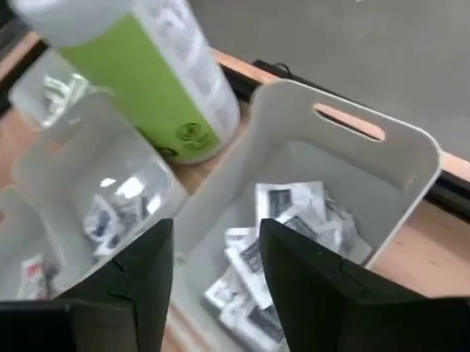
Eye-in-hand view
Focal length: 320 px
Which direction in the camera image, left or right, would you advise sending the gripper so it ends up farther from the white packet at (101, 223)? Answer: right
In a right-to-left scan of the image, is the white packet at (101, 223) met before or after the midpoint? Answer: after
